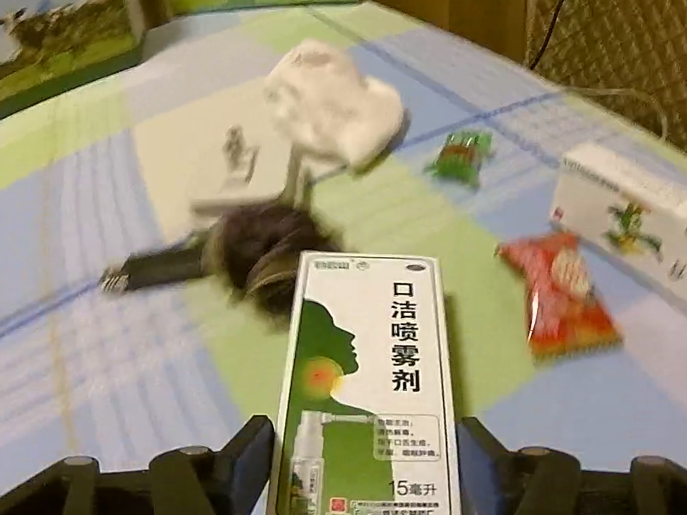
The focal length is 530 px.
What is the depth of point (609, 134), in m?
0.326
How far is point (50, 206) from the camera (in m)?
0.327
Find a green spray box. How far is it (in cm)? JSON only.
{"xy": [366, 464], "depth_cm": 13.2}
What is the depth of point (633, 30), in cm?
65.0
